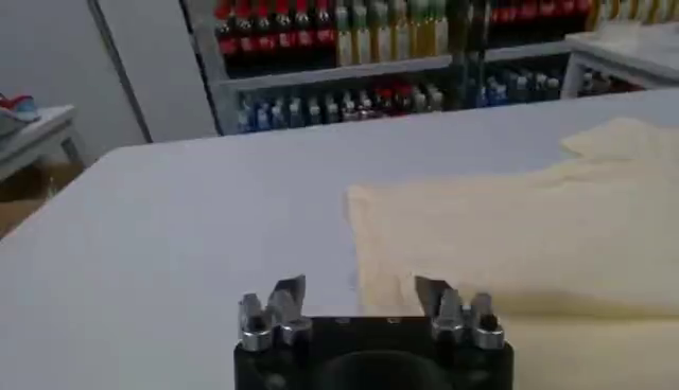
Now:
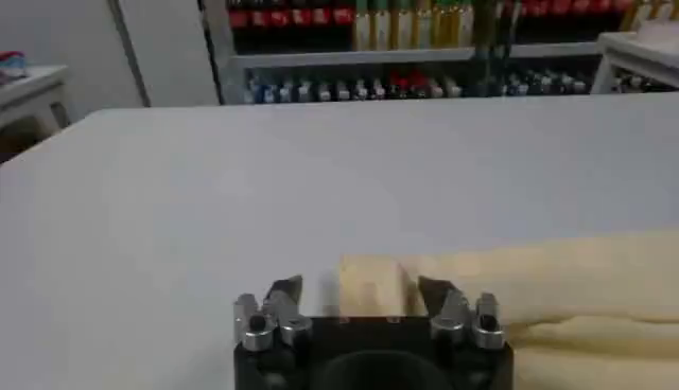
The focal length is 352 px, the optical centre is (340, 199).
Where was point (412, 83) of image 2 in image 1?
[396, 92]
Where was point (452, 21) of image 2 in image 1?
[428, 33]
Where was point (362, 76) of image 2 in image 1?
[348, 89]
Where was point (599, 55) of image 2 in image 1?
[568, 54]
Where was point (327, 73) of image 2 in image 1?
[315, 89]
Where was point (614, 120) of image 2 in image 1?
[567, 122]
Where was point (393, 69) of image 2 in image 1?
[377, 80]
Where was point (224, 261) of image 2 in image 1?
[239, 271]
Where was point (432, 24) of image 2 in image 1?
[410, 37]
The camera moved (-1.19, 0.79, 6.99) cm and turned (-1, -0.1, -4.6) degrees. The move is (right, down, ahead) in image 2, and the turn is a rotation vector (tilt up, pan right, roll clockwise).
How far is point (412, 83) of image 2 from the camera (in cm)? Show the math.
In image 1: (396, 92)
Lens distortion: small
Corrected for the turn = (396, 92) rotated by (1, 0.1, 4.6) degrees = (406, 90)
Shift in y = 90 - 83 = 7 px, too small to triangulate
Depth by eye ≈ 133.9 cm
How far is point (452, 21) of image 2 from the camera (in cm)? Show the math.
In image 1: (428, 33)
Lens distortion: small
Corrected for the turn = (428, 33) rotated by (1, 0.1, 4.6) degrees = (443, 33)
Shift in y = 33 - 21 = 12 px
Pixels from centre = 33 - 199 = -166 px
Depth = (focal length × move down - pixels from centre × move ahead) / shift = (352 × 0.79 - (-166) × 6.99) / 12 = (278.08 - (-1160.34)) / 12 = 1438.42 / 12 = 119.9 cm
